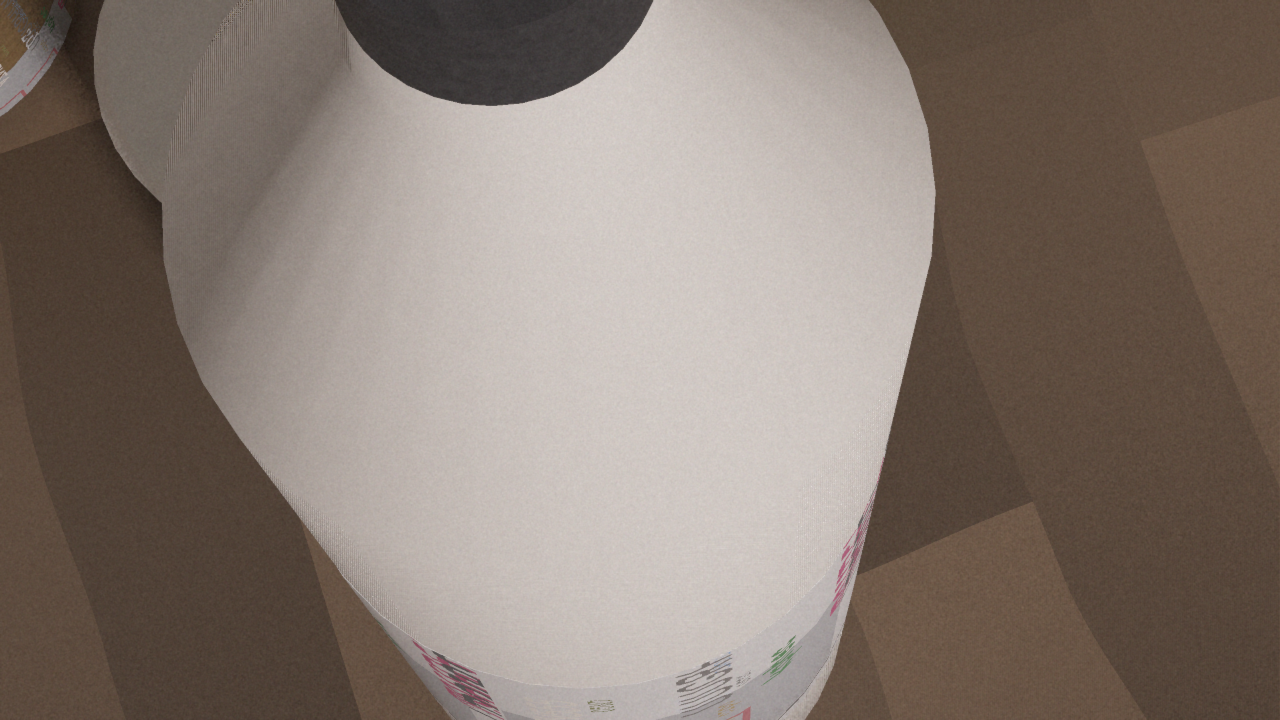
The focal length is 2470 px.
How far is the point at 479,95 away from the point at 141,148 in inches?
12.25

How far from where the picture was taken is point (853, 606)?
50.1 centimetres

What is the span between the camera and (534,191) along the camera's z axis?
0.749 ft

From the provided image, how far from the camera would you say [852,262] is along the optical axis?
0.261 metres

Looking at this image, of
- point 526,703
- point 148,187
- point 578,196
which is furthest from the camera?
point 148,187

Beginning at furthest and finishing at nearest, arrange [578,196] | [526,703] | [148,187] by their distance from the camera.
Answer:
[148,187]
[526,703]
[578,196]

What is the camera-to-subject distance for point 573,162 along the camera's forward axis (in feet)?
0.745

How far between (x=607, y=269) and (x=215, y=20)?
0.318 metres

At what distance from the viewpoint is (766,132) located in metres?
0.244

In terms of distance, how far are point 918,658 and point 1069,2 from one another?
0.148 metres

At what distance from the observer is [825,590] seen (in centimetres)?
36.0

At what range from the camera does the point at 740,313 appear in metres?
0.250

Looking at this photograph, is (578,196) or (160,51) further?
(160,51)

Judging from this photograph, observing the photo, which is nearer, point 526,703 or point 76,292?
point 526,703

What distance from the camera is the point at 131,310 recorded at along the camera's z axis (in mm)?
524

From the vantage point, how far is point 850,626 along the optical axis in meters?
0.499

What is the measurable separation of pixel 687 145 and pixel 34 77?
32.9 cm

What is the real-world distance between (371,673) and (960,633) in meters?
0.119

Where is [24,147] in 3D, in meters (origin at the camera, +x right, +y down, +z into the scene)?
(-0.134, -0.046, 0.536)

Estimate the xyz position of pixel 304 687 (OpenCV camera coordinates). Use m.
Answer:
(-0.068, 0.066, 0.500)

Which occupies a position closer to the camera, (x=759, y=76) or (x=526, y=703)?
(x=759, y=76)

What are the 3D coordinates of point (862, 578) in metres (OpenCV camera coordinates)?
(0.045, 0.044, 0.502)

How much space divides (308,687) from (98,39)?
142 millimetres
